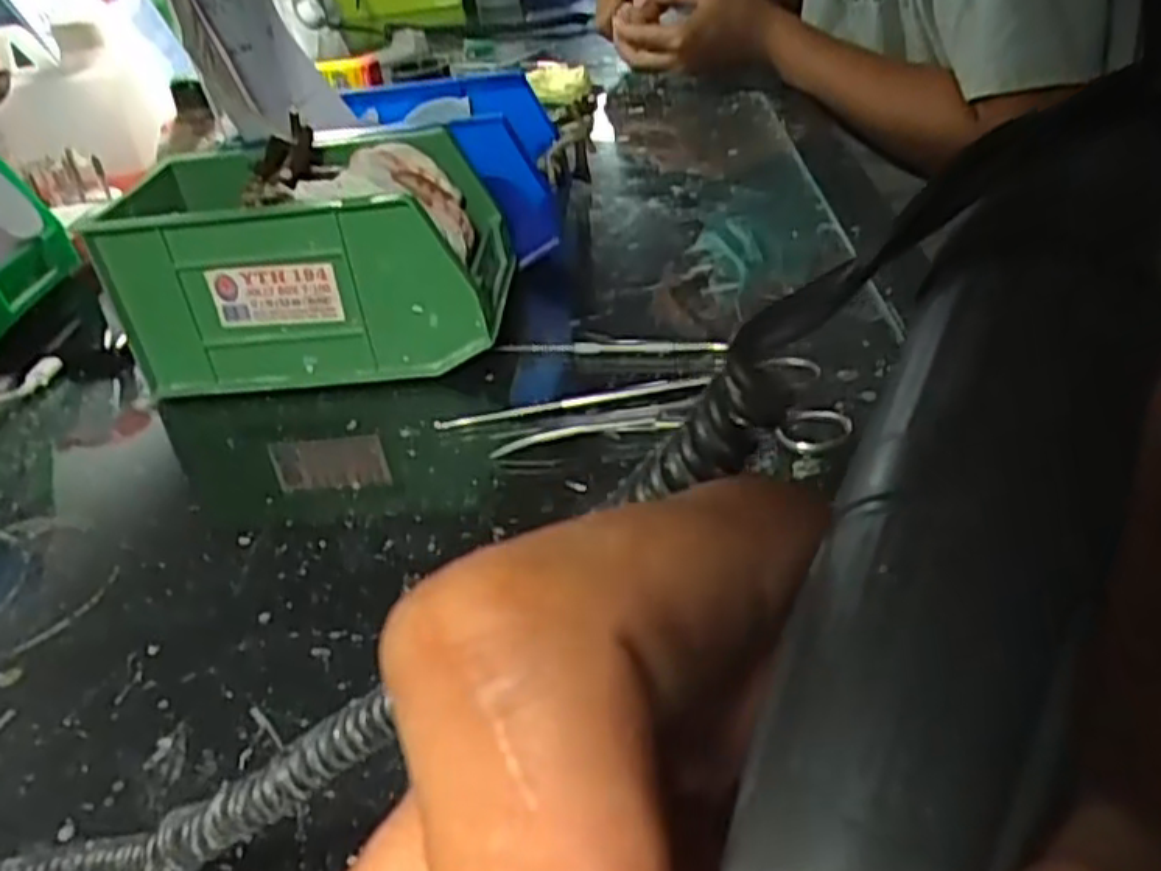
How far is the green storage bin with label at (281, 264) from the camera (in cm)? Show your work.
Edge pixels: (98, 280), (511, 242)
Real span: about 20.0 cm
Span in pixels = sqrt((511 - 98)^2 + (280 - 242)^2) = 415 px
Focal length: about 950 px
Distance = focal length * real span / span in pixels = 950 * 20.0 / 415 = 45.8 cm
